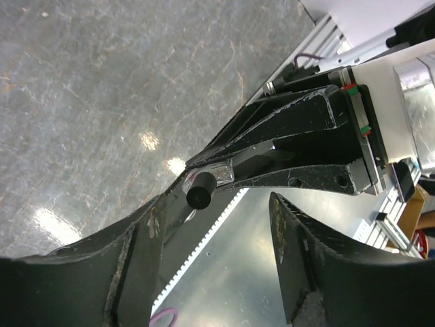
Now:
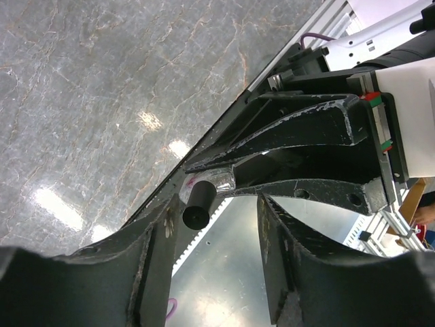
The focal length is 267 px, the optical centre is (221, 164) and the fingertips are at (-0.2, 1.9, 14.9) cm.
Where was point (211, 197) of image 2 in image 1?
[212, 183]
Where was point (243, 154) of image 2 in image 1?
[241, 148]
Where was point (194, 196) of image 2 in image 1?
[196, 182]
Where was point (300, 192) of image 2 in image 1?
[293, 181]
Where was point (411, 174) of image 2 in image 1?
[390, 156]
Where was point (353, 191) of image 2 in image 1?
[339, 173]
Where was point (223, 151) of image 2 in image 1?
[223, 146]
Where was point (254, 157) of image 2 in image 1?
[252, 157]
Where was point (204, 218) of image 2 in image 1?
[206, 198]
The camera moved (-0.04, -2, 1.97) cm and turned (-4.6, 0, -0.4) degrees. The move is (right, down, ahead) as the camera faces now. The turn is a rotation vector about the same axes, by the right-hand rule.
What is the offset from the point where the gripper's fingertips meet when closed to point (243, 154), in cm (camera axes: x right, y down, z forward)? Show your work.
Same point in image 1: (241, 148)
Lens distortion: small
Without the rotation = (241, 148) rotated by (4.6, 0, 0.4) degrees = (241, 126)
Parallax in y = 126 - 154 = -28 px
Pixels from centre = 126 - 164 = -38 px
Depth = (focal length · move down - pixels from centre · move ahead) / parallax = (267 · (-2) - (-38) · 1.97) / (-28) = (-534 - (-74.86)) / (-28) = -459.14 / (-28) = 16.4 cm
Right of the camera = (x - centre x) · depth / focal length = (243 - 221) · 16.4 / 267 = 1.4 cm
Down from the camera = (y - centre y) · depth / focal length = (154 - 164) · 16.4 / 267 = -0.6 cm
Offset = (right, down, depth) - fingertips = (1.4, -0.6, 16.4) - (-0.2, 1.9, 14.9) = (1.6, -2.5, 1.5) cm
Is that point where the fingertips would close? no
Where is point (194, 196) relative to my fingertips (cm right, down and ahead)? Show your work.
Same point in image 1: (196, 182)
Lens distortion: small
Without the rotation = (196, 182) rotated by (4.6, 0, 0.4) degrees = (196, 160)
Parallax in y = 160 - 196 = -36 px
Pixels from centre = 160 - 164 = -4 px
Depth = (focal length · move down - pixels from centre · move ahead) / parallax = (267 · (-2) - (-4) · 1.97) / (-36) = (-534 - (-7.88)) / (-36) = -526.12 / (-36) = 14.6 cm
Right of the camera = (x - centre x) · depth / focal length = (194 - 221) · 14.6 / 267 = -1.5 cm
Down from the camera = (y - centre y) · depth / focal length = (196 - 164) · 14.6 / 267 = 1.7 cm
Offset = (right, down, depth) - fingertips = (-1.5, 1.7, 14.6) - (-0.2, 1.9, 14.9) = (-1.3, -0.2, -0.3) cm
Is that point where the fingertips would close? yes
